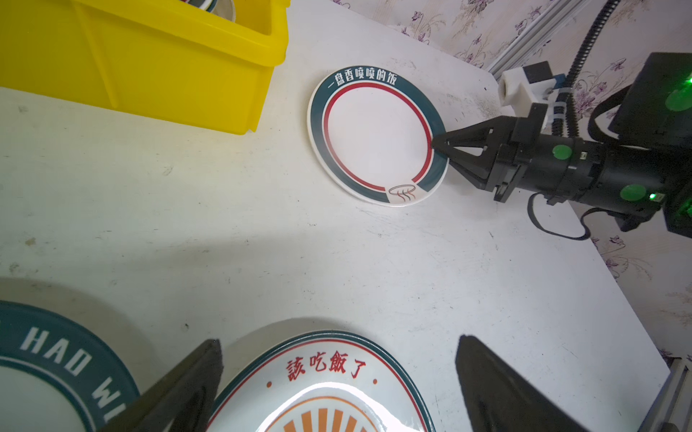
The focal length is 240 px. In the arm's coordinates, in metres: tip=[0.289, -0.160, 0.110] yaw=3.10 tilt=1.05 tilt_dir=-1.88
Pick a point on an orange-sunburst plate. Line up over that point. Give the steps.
Orange-sunburst plate: pixel (325, 377)
Where the gripper would land: (285, 358)
Gap right in the picture: about 0.034 m
Gap up in the picture: about -0.012 m
Picture right, in the arm's axes = (cos(yaw), sin(yaw)) = (cos(3.10), sin(3.10)) = (-0.999, 0.042)
Picture up, in the arm's axes = (-sin(yaw), cos(yaw)) = (-0.042, -0.999)
Move = gap right * picture right + gap up * picture up = 0.034 * (-0.999, 0.042) + (-0.012) * (-0.042, -0.999) = (-0.033, 0.013) m
New position = tip + move = (0.289, -0.160) + (-0.033, 0.013) = (0.256, -0.147) m
Length of the move = sqrt((-0.033)^2 + 0.013^2) = 0.035 m
Lined up to begin with (within 0.02 m)? 0.035 >= 0.02, so no
